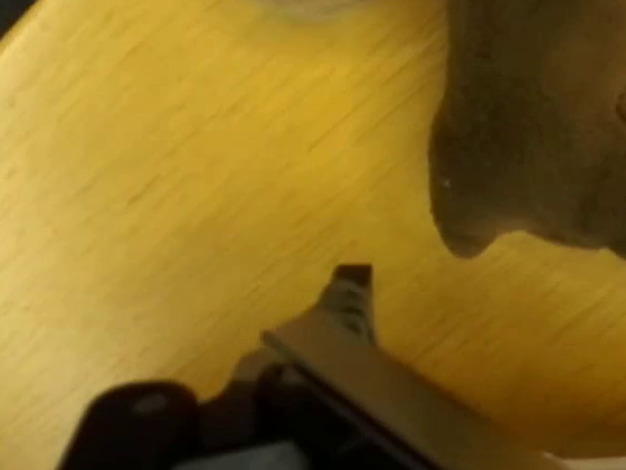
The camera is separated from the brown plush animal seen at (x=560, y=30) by 16.3 centimeters.
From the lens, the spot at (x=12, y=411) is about 27.3 centimeters away.
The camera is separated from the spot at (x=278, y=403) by 11.3 centimeters.
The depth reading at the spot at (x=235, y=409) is 11.8 centimeters.
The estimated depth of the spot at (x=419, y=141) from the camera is 22.6 centimeters.
